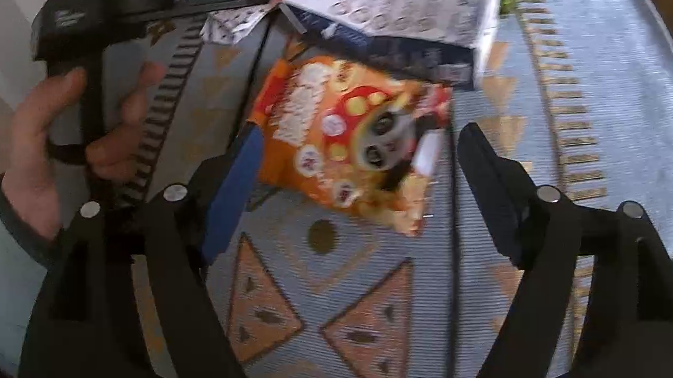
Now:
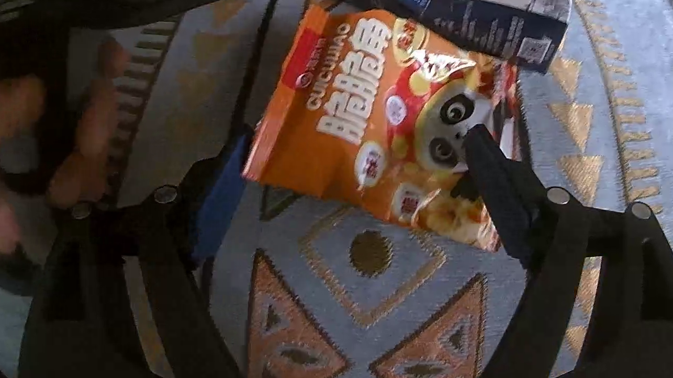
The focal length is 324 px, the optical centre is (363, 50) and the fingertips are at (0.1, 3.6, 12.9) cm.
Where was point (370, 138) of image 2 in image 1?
[308, 143]
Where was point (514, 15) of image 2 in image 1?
[430, 47]
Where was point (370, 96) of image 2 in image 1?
[310, 115]
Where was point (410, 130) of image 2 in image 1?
[348, 140]
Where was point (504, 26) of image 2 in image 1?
[425, 56]
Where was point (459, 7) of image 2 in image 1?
[391, 43]
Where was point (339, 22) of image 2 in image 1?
[293, 68]
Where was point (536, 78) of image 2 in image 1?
[469, 95]
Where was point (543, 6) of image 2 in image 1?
[457, 36]
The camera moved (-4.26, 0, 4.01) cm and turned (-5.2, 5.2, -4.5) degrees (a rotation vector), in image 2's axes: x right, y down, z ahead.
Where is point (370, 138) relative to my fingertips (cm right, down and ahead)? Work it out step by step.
Match in image 1: (308, 143)
Lens distortion: small
With the camera's turn undone = (308, 143) rotated by (5.2, -5.2, 4.5) degrees = (273, 108)
Parallax in x = 273 - 370 = -97 px
Pixels from centre = 273 - 363 = -90 px
Depth = (focal length * move right - pixels from centre * move ahead) / parallax = (324 * (-4.26) - (-90) * 4.01) / (-97) = (-1380.24 - (-360.9)) / (-97) = -1019.34 / (-97) = 10.5 cm
Right of the camera ~ 0.2 cm
Down from the camera ~ 3.0 cm
From the fingertips = (right, down, depth) - fingertips = (0.2, 3.0, 10.5) - (0.1, 3.6, 12.9) = (0.1, -0.6, -2.4) cm
Would closing now pinch that exact spot? maybe
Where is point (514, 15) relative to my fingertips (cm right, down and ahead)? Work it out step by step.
Match in image 1: (430, 47)
Lens distortion: too large to triangulate
Depth ~ 12.4 cm
Right of the camera ~ 6.3 cm
Down from the camera ~ -1.4 cm
From the fingertips = (right, down, depth) - fingertips = (6.3, -1.4, 12.4) - (0.1, 3.6, 12.9) = (6.2, -5.0, -0.5) cm
Would closing now pinch that exact spot? no
